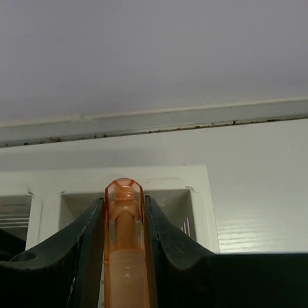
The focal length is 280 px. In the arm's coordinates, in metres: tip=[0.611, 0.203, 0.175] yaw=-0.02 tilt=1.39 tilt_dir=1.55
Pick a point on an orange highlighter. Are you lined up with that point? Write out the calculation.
Orange highlighter: pixel (124, 265)
Going straight down, the gripper lands at: (124, 204)
Error right in the picture ≈ 0.000 m
Error up in the picture ≈ -0.032 m
Picture right, in the arm's axes = (cos(yaw), sin(yaw)) = (cos(-0.02), sin(-0.02)) = (1.000, -0.020)
Picture up, in the arm's axes = (-sin(yaw), cos(yaw)) = (0.020, 1.000)
Move = error right · picture right + error up · picture up = 0.000 · (1.000, -0.020) + (-0.032) · (0.020, 1.000) = (-0.001, -0.032) m
Goal = tip + move = (0.611, 0.203) + (-0.001, -0.032) = (0.610, 0.171) m
Distance to move = √((-0.001)² + (-0.032)²) = 0.032 m
Lined up (within 0.02 m)? 0.032 ≥ 0.02, so no
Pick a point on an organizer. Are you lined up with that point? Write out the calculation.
Organizer: pixel (199, 184)
Going straight down, the gripper lands at: (124, 204)
Error right in the picture ≈ 0.042 m
Error up in the picture ≈ 0.013 m
Picture right, in the arm's axes = (cos(yaw), sin(yaw)) = (cos(-0.02), sin(-0.02)) = (1.000, -0.020)
Picture up, in the arm's axes = (-sin(yaw), cos(yaw)) = (0.020, 1.000)
Move = error right · picture right + error up · picture up = 0.042 · (1.000, -0.020) + 0.013 · (0.020, 1.000) = (0.042, 0.012) m
Goal = tip + move = (0.611, 0.203) + (0.042, 0.012) = (0.653, 0.215) m
Distance to move = √(0.042² + 0.012²) = 0.044 m
Lined up (within 0.02 m)? 0.044 ≥ 0.02, so no
